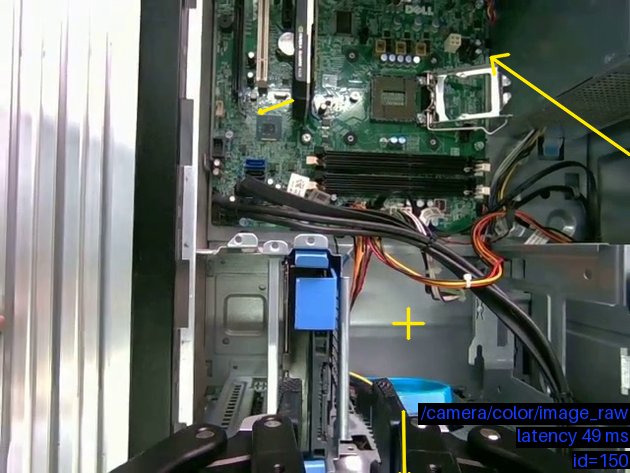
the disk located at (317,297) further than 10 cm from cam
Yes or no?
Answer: yes
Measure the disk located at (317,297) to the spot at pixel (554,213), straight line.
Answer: 29.0 cm
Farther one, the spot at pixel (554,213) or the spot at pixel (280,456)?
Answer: the spot at pixel (554,213)
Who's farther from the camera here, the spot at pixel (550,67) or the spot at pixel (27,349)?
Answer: the spot at pixel (27,349)
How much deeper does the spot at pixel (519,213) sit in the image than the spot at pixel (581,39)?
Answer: 6.6 cm
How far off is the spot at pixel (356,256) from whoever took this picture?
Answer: 28.4 cm
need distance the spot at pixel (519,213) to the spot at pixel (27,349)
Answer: 43.6 cm
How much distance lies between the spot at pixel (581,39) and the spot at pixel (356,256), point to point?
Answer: 20.3 cm
